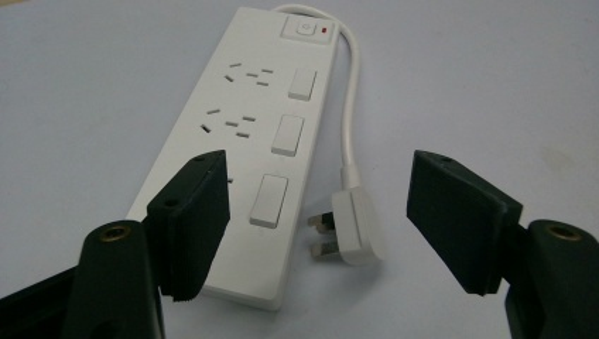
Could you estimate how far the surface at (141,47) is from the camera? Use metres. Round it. 0.26
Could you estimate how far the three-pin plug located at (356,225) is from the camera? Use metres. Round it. 0.15
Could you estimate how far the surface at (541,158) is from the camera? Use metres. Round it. 0.21
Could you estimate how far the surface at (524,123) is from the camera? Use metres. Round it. 0.23
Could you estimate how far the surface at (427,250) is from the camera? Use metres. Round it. 0.18
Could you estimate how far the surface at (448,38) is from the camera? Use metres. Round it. 0.27
